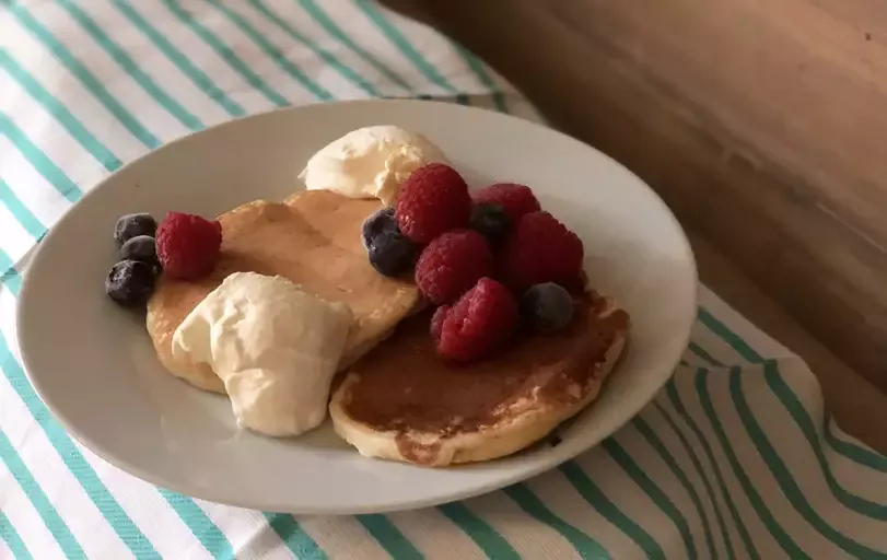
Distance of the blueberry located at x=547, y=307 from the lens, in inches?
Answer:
17.1 inches.
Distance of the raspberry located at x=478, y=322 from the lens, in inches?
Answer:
16.7 inches.
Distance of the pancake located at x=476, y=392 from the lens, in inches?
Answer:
16.8 inches.
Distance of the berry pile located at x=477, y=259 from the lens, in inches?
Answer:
17.5 inches.
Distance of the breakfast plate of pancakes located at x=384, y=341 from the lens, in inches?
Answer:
17.7 inches.
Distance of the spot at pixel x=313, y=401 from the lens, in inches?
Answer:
16.8 inches.
